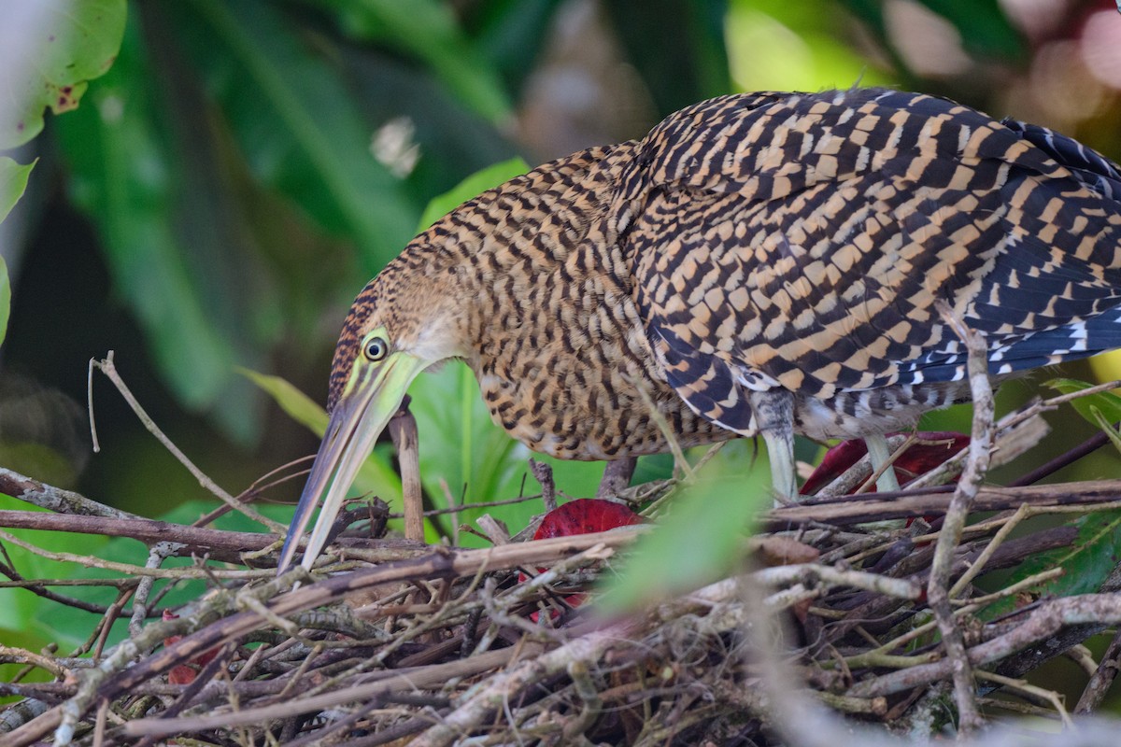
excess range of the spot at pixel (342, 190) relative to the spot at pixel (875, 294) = 30.3 cm.
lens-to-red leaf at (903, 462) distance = 74.0 cm.
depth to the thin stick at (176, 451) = 65.7 cm.
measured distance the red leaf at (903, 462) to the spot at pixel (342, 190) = 38.3 cm.
